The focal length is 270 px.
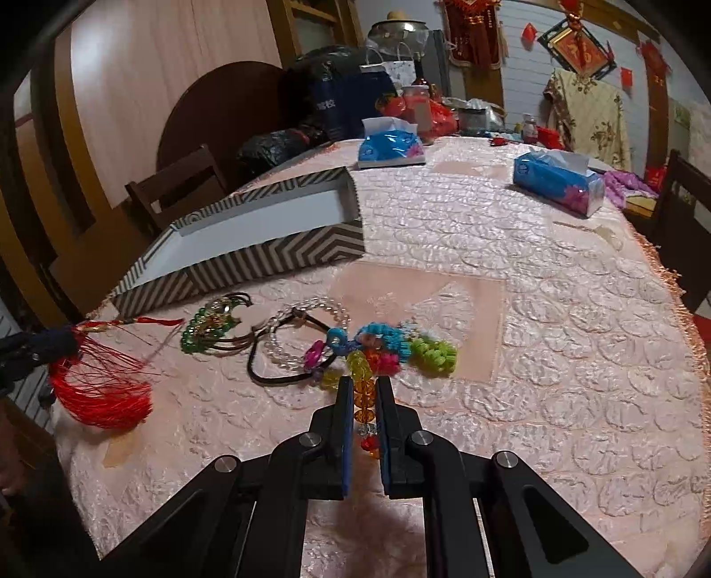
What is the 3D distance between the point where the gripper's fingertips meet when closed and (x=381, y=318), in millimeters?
73

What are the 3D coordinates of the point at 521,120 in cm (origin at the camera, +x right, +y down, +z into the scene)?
(159.9, -190.6, 179.9)

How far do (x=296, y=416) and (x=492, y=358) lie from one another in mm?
121

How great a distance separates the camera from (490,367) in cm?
14.6

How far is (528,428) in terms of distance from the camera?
4.50 inches

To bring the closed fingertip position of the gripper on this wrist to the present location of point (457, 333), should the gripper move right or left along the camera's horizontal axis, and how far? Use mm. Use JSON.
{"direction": "right", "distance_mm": 63}

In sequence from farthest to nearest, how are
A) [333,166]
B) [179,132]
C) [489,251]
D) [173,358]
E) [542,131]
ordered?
[542,131] > [179,132] > [333,166] > [489,251] > [173,358]

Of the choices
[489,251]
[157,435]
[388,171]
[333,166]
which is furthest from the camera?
[333,166]

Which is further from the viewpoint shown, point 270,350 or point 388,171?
point 388,171

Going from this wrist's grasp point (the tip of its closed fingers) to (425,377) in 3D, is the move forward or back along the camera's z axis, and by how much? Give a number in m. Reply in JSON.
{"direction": "forward", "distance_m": 0.023}

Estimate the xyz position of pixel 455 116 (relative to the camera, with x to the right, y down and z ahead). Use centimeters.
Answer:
(27.9, -56.7, 59.1)

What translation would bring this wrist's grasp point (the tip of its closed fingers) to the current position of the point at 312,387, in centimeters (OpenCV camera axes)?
(-2.8, 0.7, 3.0)

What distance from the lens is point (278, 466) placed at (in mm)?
66

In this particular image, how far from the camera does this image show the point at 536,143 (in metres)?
0.601

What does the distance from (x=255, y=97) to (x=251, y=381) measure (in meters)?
1.518

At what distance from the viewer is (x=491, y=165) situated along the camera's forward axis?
43.5 cm

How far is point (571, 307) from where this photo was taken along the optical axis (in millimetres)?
163

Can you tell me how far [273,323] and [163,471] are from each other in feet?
0.456

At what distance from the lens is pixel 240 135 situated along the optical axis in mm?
1015

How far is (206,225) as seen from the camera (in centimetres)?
42.0

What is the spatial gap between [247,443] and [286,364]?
0.192ft

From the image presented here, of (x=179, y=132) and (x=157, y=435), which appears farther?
(x=179, y=132)

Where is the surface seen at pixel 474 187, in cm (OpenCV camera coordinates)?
(17.4, -19.1, 35.0)

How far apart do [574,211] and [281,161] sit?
0.932 metres

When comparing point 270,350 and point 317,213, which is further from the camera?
point 317,213

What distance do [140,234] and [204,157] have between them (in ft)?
1.285

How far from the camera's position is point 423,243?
0.253 meters
